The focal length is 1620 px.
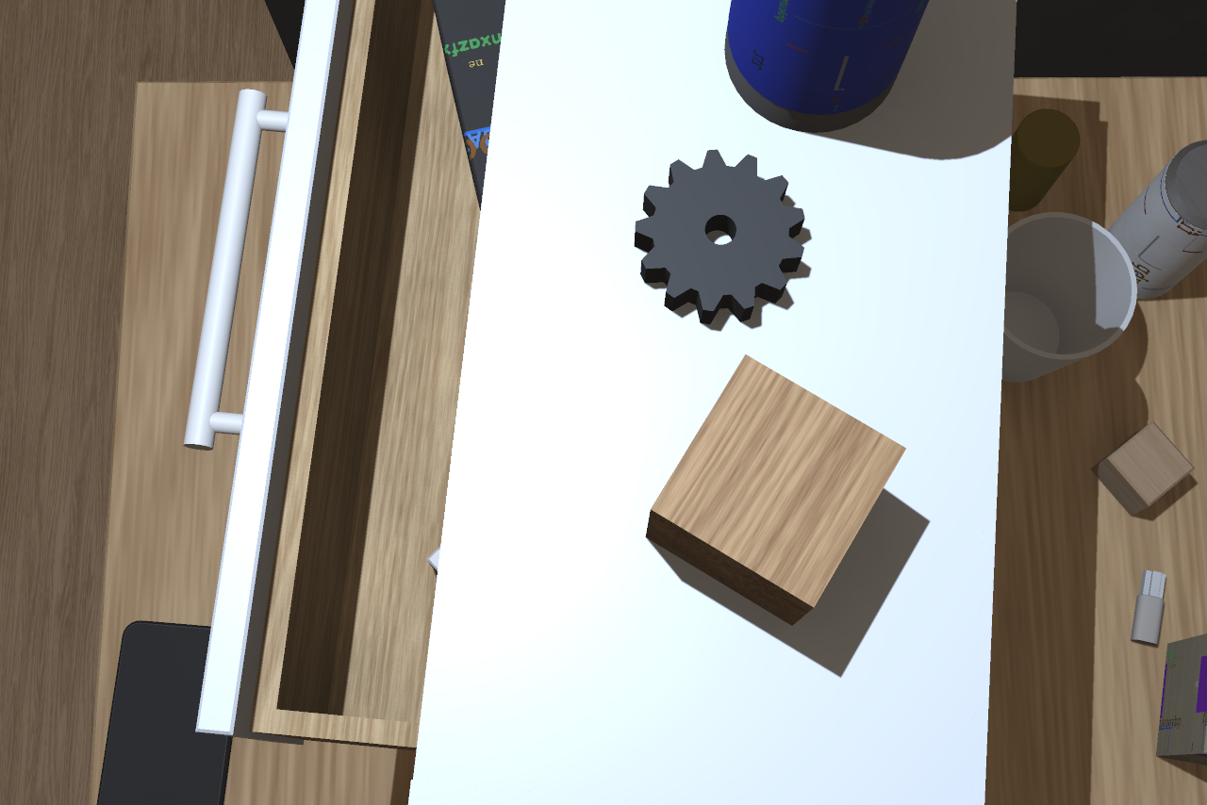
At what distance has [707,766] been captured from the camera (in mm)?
495

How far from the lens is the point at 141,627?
0.949m

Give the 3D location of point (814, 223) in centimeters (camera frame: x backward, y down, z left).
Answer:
(-53.5, -5.9, -6.9)

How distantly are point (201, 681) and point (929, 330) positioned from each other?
0.567m

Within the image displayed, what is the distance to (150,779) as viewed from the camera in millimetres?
929

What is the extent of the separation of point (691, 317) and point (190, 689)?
0.529 m

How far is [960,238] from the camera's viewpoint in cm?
53.4

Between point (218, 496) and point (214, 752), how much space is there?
151 millimetres

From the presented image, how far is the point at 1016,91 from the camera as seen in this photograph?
3.399ft

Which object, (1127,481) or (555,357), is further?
(1127,481)

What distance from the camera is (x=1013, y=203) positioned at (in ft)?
3.297

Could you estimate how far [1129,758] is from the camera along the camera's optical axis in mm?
941

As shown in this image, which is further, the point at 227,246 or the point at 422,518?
the point at 422,518

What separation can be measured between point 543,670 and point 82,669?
140.4cm

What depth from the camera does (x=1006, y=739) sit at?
3.094ft

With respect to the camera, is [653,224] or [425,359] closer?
[653,224]

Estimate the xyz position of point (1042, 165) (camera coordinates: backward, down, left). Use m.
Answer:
(-0.944, -0.138, -0.255)
